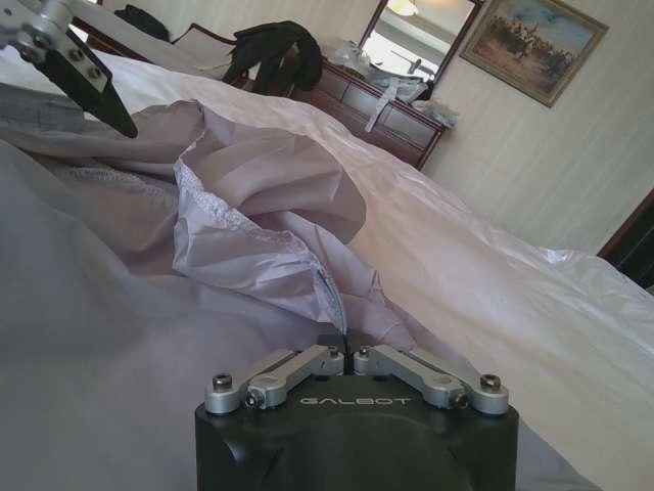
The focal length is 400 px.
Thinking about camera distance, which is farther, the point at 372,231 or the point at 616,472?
the point at 372,231

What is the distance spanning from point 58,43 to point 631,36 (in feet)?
12.46

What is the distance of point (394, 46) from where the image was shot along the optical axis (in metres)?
3.17

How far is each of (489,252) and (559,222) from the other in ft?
9.63

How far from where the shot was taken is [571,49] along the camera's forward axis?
292.2cm

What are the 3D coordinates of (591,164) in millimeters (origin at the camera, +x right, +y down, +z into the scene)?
(2089, -651, 3084)

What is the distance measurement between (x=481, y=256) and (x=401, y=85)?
2.48 metres

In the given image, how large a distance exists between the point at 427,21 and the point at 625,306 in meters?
2.89

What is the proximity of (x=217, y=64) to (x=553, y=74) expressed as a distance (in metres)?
2.52

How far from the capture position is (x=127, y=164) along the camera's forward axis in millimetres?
275

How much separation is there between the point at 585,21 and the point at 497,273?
10.652 feet

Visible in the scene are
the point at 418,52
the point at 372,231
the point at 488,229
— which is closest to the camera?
the point at 372,231

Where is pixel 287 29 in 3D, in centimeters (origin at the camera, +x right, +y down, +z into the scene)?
(-23.5, -147.9, 269.1)

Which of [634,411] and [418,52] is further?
[418,52]

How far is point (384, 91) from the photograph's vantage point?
9.296 ft

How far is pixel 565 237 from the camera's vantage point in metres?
3.26

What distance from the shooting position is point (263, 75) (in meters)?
2.69

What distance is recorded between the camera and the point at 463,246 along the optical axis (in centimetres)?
65.5

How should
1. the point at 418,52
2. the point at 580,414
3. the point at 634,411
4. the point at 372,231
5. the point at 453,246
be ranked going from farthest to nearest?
1. the point at 418,52
2. the point at 453,246
3. the point at 372,231
4. the point at 634,411
5. the point at 580,414

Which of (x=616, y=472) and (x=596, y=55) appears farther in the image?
(x=596, y=55)

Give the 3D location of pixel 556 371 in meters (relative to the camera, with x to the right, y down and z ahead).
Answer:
(0.219, 0.116, 0.372)

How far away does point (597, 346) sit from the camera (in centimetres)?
51.4

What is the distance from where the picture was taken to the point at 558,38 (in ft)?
9.60
